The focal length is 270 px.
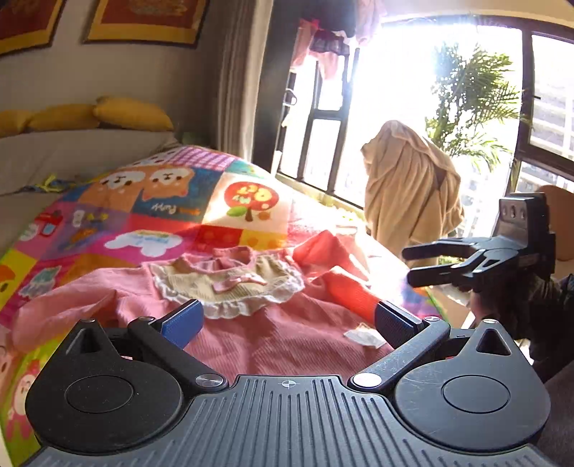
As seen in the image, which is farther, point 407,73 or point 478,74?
point 407,73

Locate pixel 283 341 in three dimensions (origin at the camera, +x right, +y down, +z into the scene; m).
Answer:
(-0.005, 0.120, 0.298)

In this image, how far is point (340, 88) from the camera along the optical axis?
9.106 ft

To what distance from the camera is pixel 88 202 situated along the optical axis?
0.570 metres

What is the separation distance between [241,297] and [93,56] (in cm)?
155.1

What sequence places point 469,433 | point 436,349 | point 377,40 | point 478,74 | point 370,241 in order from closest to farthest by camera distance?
point 469,433 → point 436,349 → point 370,241 → point 478,74 → point 377,40

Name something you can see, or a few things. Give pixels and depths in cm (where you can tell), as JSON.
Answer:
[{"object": "palm plant", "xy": [473, 104], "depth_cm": 142.6}, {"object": "tall window", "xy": [412, 107]}]

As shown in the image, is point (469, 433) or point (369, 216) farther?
point (369, 216)

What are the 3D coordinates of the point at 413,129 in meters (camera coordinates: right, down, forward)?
(0.549, -0.475, 1.017)

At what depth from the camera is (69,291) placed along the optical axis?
10.84 inches

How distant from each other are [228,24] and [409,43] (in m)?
1.893

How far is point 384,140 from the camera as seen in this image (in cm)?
110.6

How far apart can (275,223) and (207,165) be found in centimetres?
29.4

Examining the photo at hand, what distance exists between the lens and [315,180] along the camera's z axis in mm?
3417

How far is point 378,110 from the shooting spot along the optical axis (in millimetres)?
2480

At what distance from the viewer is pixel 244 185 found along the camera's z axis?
67.3 cm

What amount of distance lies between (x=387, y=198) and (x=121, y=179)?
1017 millimetres

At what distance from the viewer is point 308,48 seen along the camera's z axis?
2.178 meters
